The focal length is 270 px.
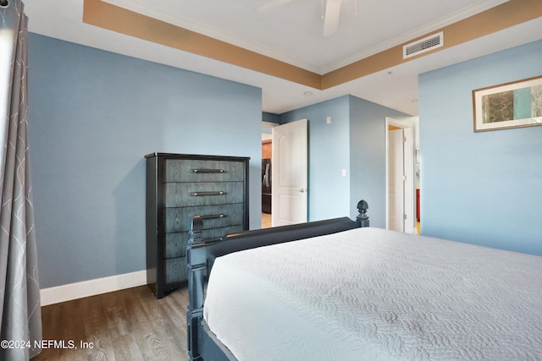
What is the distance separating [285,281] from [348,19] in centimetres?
242

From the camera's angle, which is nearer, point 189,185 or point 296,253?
point 296,253

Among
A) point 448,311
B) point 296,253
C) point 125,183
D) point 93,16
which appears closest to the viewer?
point 448,311

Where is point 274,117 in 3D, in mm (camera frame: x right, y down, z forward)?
(72, -1188, 5027)

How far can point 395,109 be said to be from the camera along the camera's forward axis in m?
4.59

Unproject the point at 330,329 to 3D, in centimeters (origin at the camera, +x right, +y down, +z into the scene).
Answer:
(17, 41, 74)

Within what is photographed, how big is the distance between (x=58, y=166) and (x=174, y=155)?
96 cm

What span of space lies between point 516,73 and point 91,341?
4005 mm

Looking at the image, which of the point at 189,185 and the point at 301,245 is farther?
the point at 189,185

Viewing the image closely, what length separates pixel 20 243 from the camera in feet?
4.56

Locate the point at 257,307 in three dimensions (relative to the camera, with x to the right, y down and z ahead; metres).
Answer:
(-0.05, 0.46, 0.96)

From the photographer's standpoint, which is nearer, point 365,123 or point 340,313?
point 340,313

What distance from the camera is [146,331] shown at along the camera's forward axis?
1.81 meters

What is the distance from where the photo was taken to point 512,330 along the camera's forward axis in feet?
2.19

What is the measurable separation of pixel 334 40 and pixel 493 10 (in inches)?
51.7

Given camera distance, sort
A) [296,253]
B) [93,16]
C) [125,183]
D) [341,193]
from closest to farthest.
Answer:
[296,253]
[93,16]
[125,183]
[341,193]

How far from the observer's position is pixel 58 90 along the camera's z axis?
226 cm

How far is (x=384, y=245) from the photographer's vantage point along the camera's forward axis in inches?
58.9

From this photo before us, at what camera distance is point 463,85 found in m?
2.74

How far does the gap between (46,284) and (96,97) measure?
5.46ft

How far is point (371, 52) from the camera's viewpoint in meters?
2.98

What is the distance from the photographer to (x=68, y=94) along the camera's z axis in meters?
2.30

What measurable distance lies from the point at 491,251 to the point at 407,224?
352cm
